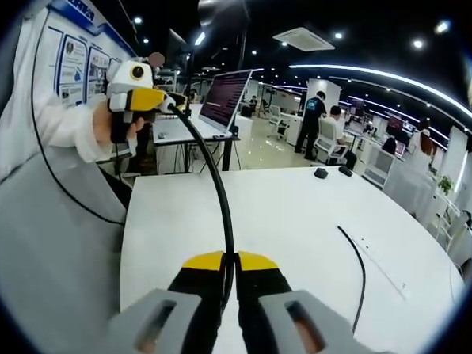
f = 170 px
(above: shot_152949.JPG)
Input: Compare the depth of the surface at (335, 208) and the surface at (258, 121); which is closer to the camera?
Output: surface at (335, 208)
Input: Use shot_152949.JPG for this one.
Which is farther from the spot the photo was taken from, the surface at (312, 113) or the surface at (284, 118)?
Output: surface at (284, 118)
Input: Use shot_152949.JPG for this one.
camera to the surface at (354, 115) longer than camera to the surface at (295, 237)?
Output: Yes.
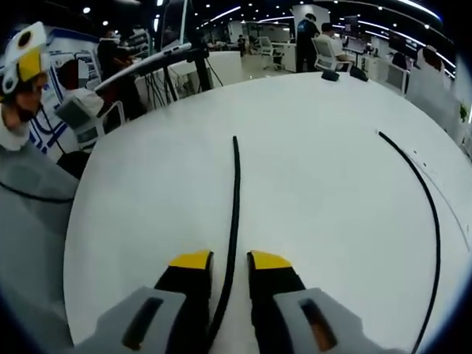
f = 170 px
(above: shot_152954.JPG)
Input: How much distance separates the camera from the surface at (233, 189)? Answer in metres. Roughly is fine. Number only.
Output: 0.2
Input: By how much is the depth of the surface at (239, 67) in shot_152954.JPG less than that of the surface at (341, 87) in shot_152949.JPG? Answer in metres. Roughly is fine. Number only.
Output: 3.0
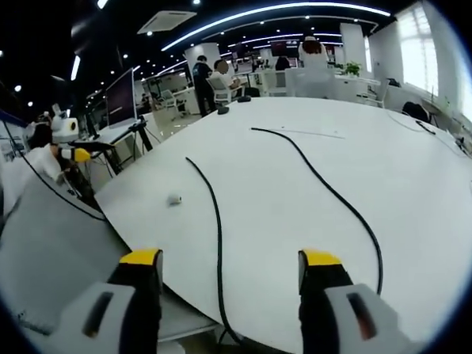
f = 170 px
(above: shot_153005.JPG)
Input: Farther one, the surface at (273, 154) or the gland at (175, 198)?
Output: surface at (273, 154)
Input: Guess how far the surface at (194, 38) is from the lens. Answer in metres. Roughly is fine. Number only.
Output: 4.2
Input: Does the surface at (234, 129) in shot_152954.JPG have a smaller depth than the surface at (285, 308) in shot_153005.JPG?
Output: No.
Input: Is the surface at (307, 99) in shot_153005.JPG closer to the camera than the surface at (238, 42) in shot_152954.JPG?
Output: Yes.
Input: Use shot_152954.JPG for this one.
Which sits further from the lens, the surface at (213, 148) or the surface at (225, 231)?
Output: surface at (213, 148)
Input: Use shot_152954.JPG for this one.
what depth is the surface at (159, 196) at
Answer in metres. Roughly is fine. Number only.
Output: 0.2
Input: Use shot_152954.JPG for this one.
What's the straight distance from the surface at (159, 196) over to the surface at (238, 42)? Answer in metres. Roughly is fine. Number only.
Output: 6.0
